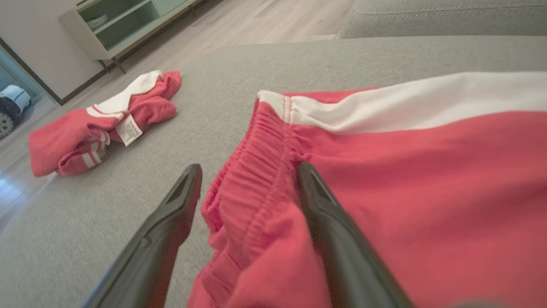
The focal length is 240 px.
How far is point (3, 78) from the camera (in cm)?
229.7
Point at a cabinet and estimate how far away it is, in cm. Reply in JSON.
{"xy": [153, 0], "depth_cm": 184.5}
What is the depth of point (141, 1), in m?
1.863
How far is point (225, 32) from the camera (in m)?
1.642
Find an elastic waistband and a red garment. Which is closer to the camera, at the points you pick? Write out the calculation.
Elastic waistband: pixel (250, 185), depth ≈ 9.0 cm
Red garment: pixel (80, 136), depth ≈ 24.6 cm
Compare the depths: 9.0 < 24.6
Closer to the camera: elastic waistband
